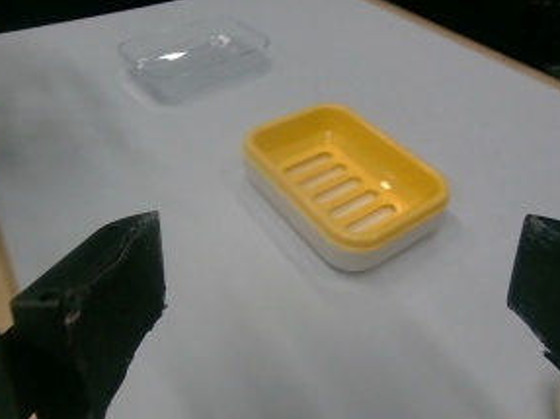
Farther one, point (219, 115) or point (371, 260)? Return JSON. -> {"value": "point (219, 115)"}
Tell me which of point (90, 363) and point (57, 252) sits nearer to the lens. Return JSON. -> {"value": "point (90, 363)"}
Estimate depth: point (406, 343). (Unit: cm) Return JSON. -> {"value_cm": 23.0}
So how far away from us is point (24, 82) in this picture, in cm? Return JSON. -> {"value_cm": 41.8}
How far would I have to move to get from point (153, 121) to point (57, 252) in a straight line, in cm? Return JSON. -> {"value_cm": 14.9}
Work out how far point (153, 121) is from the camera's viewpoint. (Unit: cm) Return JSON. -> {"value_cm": 37.4}
